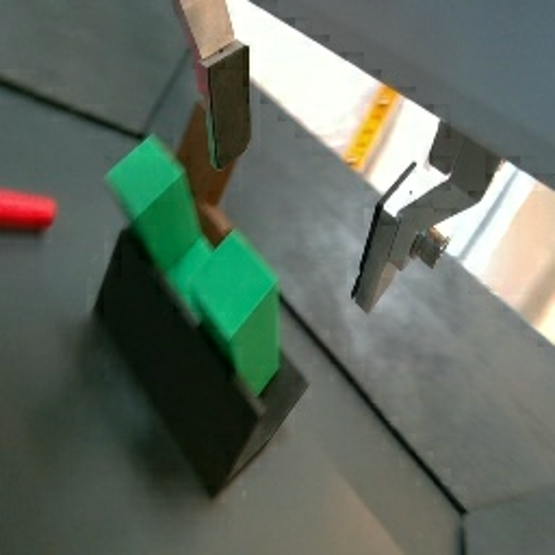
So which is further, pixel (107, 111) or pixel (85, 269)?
Pixel (107, 111).
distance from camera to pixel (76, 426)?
Around 16.1 centimetres.
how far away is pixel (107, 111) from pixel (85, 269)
Around 29.2 centimetres.
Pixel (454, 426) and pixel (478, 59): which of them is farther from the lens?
Pixel (454, 426).
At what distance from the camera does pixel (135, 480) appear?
Around 16.0 centimetres.
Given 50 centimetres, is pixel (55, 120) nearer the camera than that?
Yes.
